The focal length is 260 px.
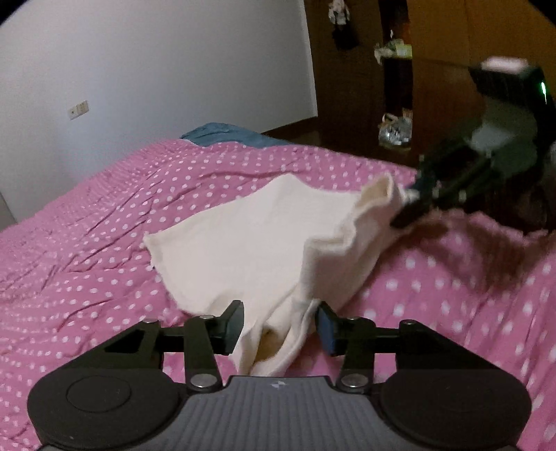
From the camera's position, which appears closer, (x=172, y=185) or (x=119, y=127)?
(x=172, y=185)

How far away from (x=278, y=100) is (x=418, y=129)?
1538 mm

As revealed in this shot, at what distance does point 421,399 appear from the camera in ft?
0.154

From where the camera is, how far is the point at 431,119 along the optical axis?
4.286 feet

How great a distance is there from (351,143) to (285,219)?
235.5cm

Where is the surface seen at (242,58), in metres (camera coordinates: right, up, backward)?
(-0.342, 1.720, -1.919)

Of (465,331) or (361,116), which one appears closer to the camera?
(465,331)

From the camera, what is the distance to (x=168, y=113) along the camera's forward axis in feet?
5.873

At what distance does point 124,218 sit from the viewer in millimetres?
373

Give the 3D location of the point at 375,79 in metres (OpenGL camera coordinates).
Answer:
(0.881, 1.503, -1.892)

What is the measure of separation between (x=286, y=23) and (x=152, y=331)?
297.6 cm

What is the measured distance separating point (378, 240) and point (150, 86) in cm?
215.2

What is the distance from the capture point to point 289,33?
2028mm

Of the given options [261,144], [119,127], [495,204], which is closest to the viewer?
[495,204]

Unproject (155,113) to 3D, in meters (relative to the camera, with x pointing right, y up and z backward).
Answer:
(-0.995, 1.054, -1.717)

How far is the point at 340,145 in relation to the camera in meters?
2.402

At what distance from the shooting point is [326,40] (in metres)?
2.010

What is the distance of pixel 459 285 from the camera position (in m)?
0.189

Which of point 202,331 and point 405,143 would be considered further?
point 405,143

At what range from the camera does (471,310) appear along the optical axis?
17.0cm

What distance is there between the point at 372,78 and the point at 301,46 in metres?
0.933

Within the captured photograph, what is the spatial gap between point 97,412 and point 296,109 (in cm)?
299.1

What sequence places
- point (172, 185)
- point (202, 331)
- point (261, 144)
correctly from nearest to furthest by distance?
point (202, 331) < point (172, 185) < point (261, 144)
